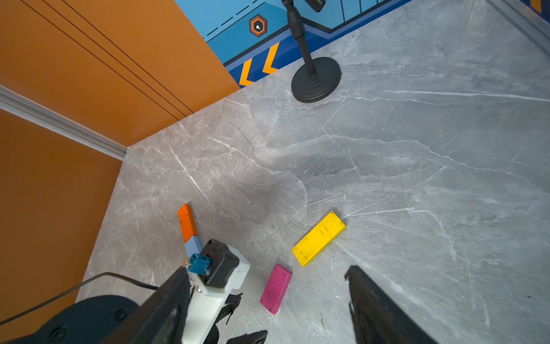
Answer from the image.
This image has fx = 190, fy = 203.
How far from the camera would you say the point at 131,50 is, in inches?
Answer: 20.2 in
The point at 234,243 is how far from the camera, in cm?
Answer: 38.9 cm
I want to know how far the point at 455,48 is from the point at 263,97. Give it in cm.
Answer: 38.9 cm
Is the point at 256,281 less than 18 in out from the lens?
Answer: yes
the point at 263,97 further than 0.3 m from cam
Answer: yes
